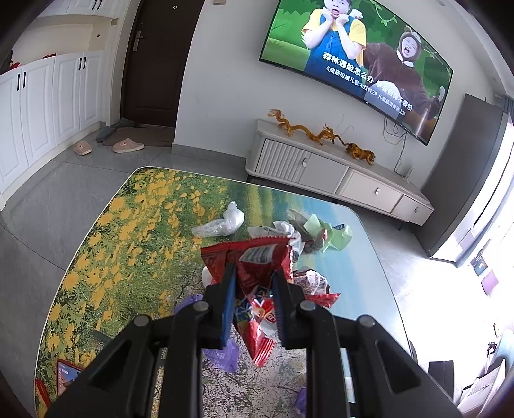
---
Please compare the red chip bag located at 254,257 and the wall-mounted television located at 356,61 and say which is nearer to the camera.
the red chip bag

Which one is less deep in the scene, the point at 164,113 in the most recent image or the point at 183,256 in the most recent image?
the point at 183,256 in the most recent image

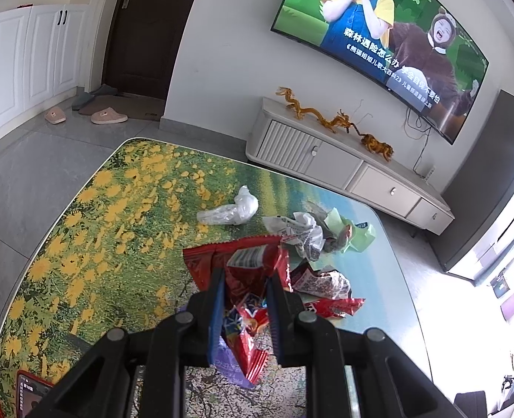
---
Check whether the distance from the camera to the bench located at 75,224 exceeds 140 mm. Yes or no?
yes

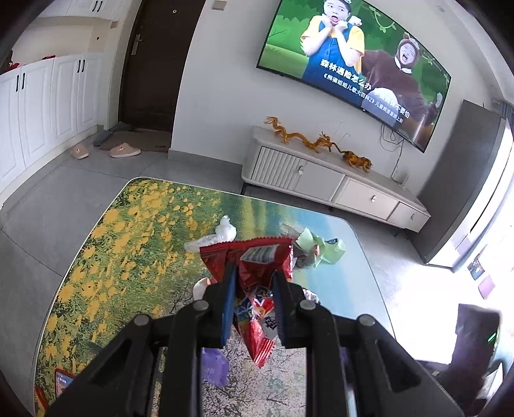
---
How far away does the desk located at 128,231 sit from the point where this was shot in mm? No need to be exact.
297 mm

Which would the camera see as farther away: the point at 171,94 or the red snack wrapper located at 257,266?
the point at 171,94

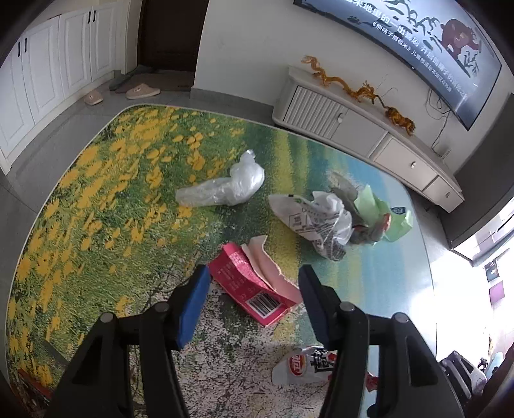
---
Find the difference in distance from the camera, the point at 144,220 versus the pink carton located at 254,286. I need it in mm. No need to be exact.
32 mm

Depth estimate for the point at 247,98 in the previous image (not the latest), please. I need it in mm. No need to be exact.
1142 mm

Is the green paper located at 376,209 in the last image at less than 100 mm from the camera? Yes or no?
no

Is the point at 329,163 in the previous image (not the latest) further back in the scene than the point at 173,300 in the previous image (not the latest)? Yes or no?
yes

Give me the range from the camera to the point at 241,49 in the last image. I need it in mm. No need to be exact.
873 mm

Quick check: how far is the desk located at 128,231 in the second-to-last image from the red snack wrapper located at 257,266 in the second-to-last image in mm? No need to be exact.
291 mm

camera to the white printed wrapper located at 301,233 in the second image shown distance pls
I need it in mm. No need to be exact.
296 mm

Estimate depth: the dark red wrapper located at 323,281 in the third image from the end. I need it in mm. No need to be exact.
253 mm

